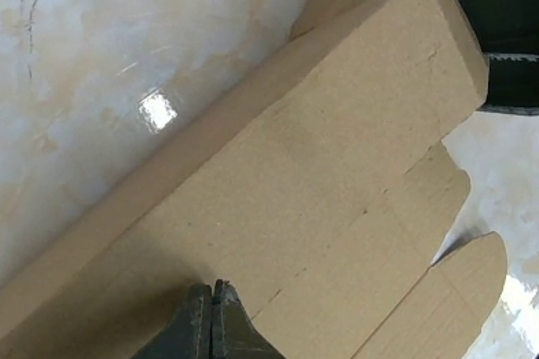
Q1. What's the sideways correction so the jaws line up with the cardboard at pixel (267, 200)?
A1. Right: 1.6 cm.

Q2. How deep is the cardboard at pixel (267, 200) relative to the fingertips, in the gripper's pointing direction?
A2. 2.6 cm.

